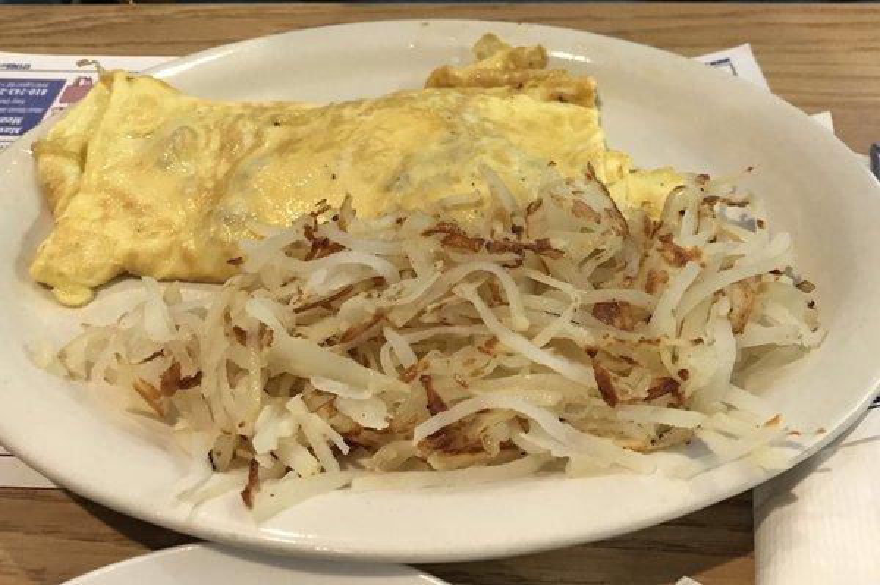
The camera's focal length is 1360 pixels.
Longest visible extent of the breakfast food @ [458, 307] (cm)? about 24.5 cm
Where along the depth axis is the breakfast food @ [458, 307], counting from the camera (cm)? about 43.5 cm
